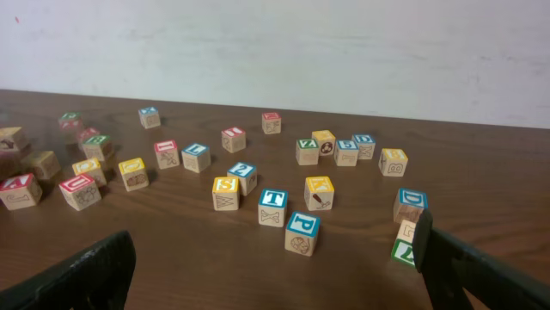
### How far does the arm still need to advance before the fingertips are even with the block at (304,223), in meters? A rough figure will do.
0.16 m.

### My fingers vs the block at (304,223): how far apart, left to right, in meters? A rough figure will do.
Right: 0.03 m.

### The yellow-faced cube at (392,164): nearer than 0.5 m to the end effector's fingertips? Yes or no?
Yes.

